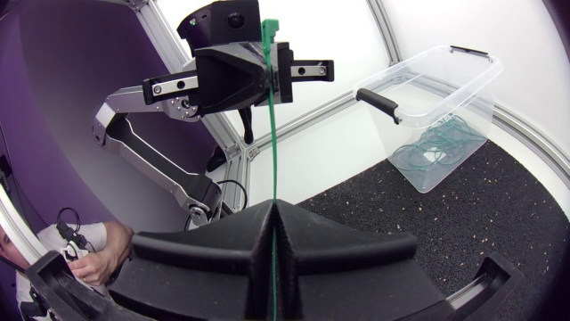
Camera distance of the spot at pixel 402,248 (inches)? 1.4in
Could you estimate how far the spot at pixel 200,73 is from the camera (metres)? 0.128m
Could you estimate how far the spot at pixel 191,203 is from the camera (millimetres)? 356mm
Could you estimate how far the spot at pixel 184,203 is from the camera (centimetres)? 35.9cm
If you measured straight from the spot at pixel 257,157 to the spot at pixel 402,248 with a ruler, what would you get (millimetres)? 704mm
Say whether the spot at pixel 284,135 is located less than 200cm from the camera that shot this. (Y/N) Y
